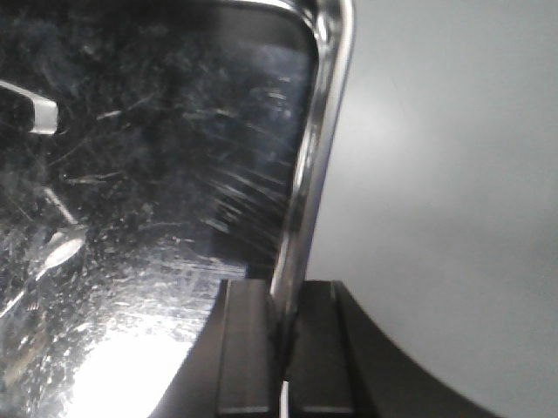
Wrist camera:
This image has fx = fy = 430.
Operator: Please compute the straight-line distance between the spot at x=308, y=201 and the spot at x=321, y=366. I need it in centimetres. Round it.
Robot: It comes to 8 cm.
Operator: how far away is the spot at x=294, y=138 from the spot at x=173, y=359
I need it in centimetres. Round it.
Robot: Close to 9 cm.
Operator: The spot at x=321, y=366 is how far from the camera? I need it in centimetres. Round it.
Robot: About 8 cm.
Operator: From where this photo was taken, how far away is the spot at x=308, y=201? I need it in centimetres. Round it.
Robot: Estimated at 16 cm.
